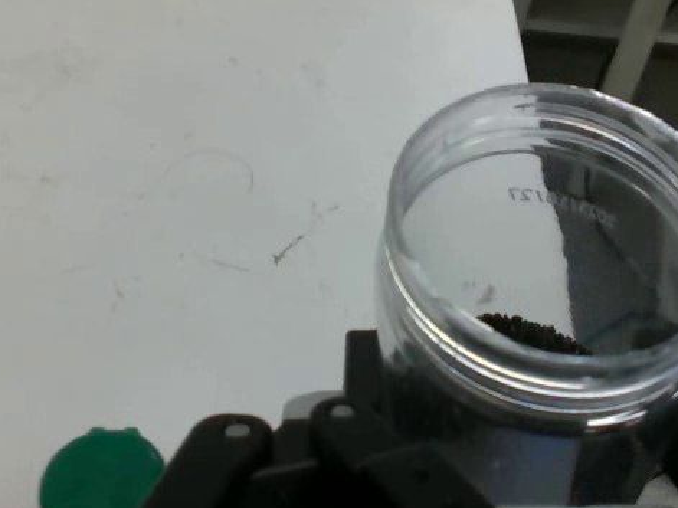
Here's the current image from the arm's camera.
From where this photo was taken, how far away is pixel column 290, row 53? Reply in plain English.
Close to 523 millimetres.
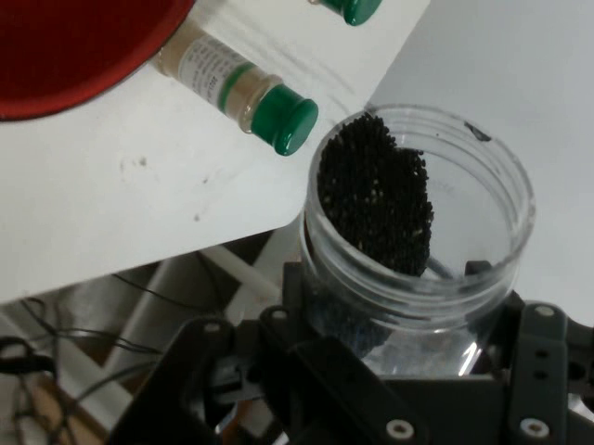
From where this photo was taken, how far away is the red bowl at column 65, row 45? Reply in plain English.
Close to 225 millimetres.
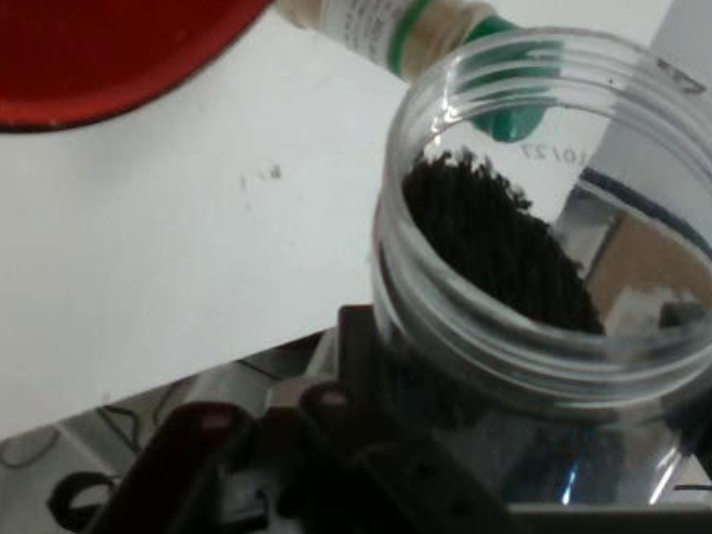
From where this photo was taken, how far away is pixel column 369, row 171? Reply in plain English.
Close to 482 millimetres.
